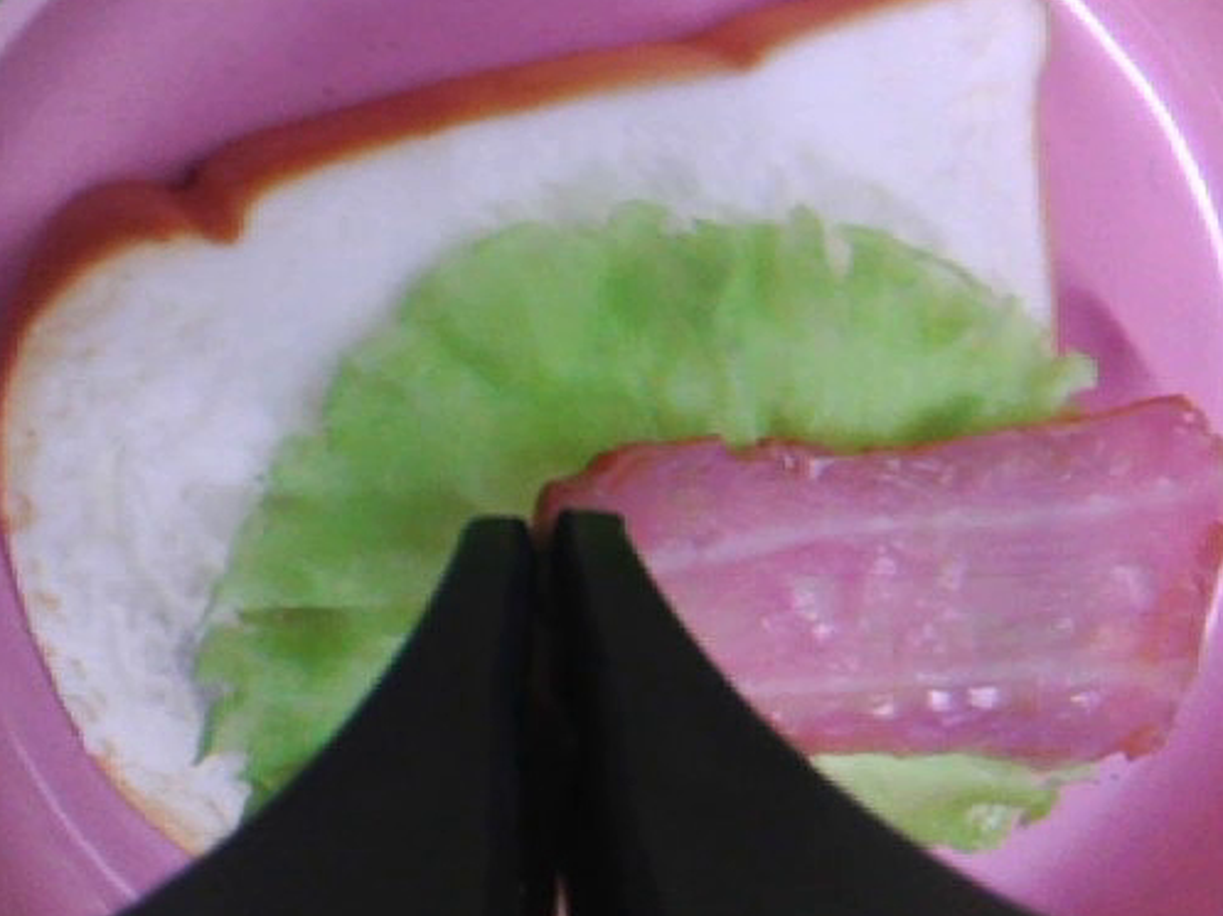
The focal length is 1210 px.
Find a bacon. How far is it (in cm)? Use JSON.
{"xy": [995, 594], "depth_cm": 14.5}
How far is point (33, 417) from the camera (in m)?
0.136
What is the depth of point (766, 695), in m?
0.143
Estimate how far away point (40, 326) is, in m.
0.134
